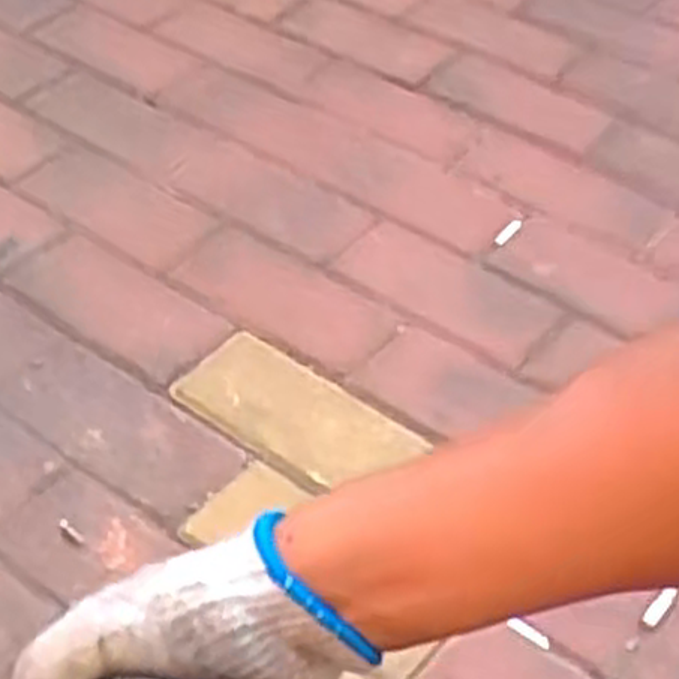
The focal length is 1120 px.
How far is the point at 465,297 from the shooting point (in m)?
0.987

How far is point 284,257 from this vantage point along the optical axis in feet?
3.341

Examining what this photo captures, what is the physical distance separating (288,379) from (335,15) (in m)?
0.575

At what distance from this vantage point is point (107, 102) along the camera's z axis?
1.223 m

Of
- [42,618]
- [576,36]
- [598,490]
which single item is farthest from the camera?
[576,36]

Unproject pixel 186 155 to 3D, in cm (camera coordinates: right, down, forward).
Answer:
(-15.1, -18.0, 112.3)

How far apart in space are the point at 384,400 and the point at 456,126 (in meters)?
0.400

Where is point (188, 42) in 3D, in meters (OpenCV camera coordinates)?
(-0.172, -0.330, 1.297)

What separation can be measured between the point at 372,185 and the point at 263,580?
747mm

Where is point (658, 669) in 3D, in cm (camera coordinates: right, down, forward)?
(20.7, 21.5, 73.9)

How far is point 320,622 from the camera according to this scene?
398mm

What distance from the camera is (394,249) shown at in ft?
3.393

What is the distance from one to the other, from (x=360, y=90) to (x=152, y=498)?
57.5cm

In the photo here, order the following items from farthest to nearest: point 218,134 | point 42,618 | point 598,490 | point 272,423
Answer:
1. point 218,134
2. point 272,423
3. point 42,618
4. point 598,490

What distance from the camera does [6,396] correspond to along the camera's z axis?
0.885 meters

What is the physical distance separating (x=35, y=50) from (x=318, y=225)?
455 millimetres

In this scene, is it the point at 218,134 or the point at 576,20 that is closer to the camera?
the point at 218,134

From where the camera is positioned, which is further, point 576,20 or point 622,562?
point 576,20

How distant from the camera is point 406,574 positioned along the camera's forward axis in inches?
15.56

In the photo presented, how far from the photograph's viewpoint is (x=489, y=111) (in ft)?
3.969

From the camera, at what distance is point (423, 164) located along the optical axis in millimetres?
1133

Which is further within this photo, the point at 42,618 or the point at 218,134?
the point at 218,134

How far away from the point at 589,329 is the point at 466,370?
0.113 m
